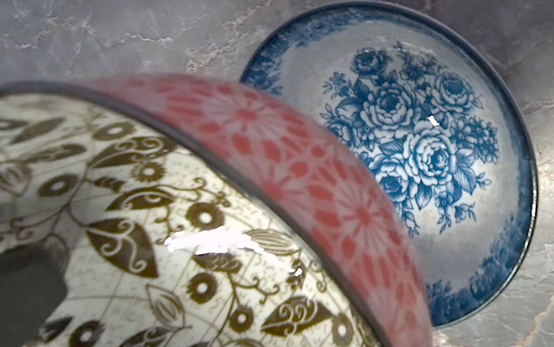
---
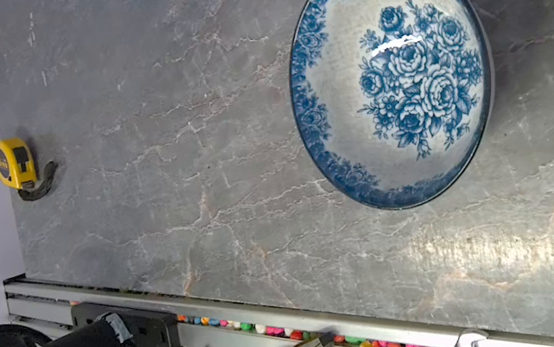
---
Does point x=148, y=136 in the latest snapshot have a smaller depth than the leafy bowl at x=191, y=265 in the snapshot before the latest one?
no

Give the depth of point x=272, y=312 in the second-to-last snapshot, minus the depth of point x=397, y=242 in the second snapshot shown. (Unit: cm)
-13.6 centimeters

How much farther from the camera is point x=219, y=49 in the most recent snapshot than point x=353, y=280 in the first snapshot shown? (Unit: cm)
31.6 centimeters

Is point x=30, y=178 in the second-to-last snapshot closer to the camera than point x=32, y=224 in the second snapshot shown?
yes

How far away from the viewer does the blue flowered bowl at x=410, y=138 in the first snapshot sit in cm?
19.6 centimeters

